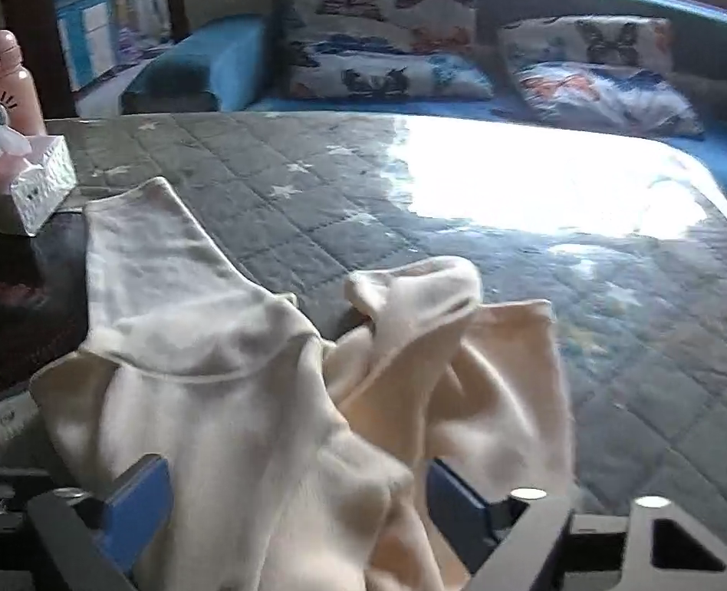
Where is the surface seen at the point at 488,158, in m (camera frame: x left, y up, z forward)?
(-0.116, 0.126, 0.508)

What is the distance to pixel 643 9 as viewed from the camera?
5.175 ft

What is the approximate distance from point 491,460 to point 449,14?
5.534ft

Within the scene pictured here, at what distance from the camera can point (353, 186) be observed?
18.04 inches

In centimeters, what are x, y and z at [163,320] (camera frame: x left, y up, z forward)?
(10.6, -1.3, 29.2)

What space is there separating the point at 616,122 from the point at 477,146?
3.832 feet

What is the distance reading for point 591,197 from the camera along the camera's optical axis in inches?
17.92

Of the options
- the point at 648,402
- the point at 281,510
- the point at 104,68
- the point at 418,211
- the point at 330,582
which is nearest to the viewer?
the point at 330,582

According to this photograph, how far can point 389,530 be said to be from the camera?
0.619 feet

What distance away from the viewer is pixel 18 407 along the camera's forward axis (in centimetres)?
26.9

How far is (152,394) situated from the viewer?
24.3 cm

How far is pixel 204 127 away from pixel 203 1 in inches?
63.35

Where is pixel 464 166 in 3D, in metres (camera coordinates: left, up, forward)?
(-0.090, 0.113, 0.491)

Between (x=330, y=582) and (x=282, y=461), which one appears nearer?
(x=330, y=582)

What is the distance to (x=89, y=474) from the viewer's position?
22.0 centimetres

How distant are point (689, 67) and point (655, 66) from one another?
18.7 cm

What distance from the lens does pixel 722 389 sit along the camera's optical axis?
283 mm

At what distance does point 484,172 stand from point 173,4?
188.8 cm

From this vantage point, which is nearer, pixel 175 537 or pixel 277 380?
pixel 175 537

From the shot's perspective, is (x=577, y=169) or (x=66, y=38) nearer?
(x=577, y=169)

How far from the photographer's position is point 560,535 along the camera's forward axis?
0.078m

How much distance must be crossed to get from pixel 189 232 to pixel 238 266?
56mm

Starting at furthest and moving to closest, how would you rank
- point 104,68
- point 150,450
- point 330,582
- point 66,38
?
point 104,68
point 66,38
point 150,450
point 330,582
